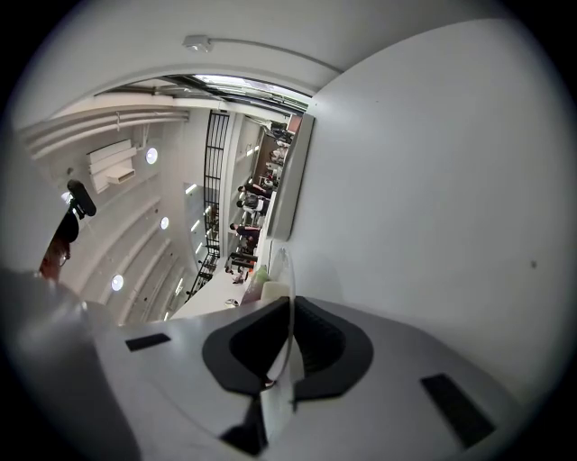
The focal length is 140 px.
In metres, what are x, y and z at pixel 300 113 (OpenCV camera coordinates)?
(0.176, -2.524, 2.359)

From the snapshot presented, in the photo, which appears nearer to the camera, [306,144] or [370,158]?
[370,158]

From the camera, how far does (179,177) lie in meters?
4.254

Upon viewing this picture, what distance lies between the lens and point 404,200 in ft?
0.223

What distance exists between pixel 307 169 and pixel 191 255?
7.486 metres

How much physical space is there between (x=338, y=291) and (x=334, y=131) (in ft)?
0.769

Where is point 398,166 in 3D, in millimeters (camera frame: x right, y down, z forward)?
(73, -45, 73)

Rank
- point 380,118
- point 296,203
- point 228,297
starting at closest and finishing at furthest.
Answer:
point 380,118 < point 296,203 < point 228,297

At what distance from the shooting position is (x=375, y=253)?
3.26 inches

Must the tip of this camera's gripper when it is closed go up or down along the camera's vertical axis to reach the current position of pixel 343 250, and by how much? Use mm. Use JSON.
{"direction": "up", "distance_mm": 36}

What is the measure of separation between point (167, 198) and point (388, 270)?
6867 millimetres

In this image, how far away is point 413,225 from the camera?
60 millimetres

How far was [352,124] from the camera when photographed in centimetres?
13.9

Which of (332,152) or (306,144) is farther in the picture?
(306,144)

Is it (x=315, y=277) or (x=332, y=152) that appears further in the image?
(x=332, y=152)

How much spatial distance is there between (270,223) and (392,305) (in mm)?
496

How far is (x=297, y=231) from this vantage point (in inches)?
9.86

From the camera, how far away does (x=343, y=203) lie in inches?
5.27

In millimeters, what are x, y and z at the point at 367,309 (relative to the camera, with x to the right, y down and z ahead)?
(52, 53, 80)

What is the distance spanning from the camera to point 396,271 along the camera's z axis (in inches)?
2.55

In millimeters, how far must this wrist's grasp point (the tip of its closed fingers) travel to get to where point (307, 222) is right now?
132

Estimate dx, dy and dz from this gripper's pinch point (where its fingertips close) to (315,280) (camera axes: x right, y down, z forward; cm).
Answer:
(3.4, 0.2, 4.3)

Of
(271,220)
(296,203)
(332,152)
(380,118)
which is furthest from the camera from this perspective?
(271,220)

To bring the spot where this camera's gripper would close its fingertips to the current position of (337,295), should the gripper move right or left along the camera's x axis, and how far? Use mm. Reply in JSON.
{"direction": "right", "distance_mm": 46}

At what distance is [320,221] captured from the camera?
17.4 cm

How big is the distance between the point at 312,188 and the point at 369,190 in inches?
5.50

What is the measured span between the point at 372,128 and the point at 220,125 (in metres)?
5.799
